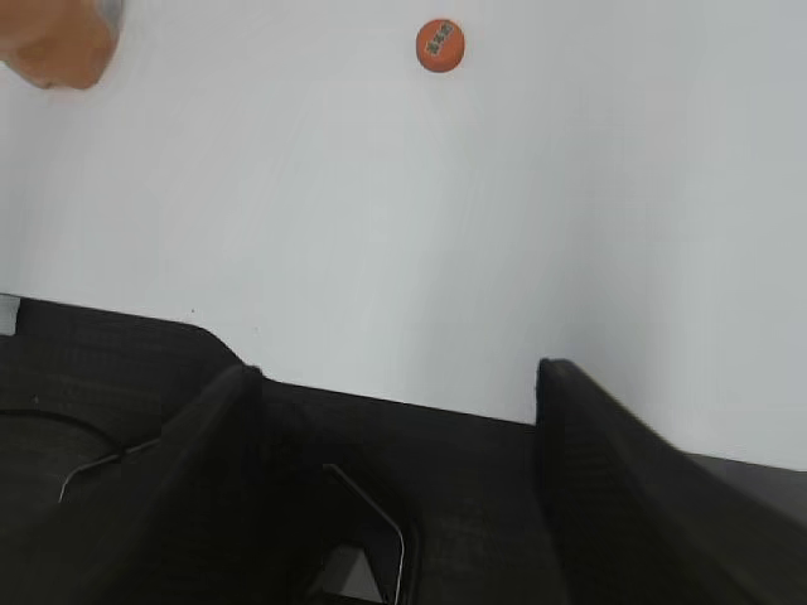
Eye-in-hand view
- fingertips to the orange cap, forward component along the approach axis only?
- About 300 millimeters.
- left or right of the jaws: the orange cap
- Right.
- Tell me how much farther the gripper must advance to line up with the bottle.
- About 282 millimeters.
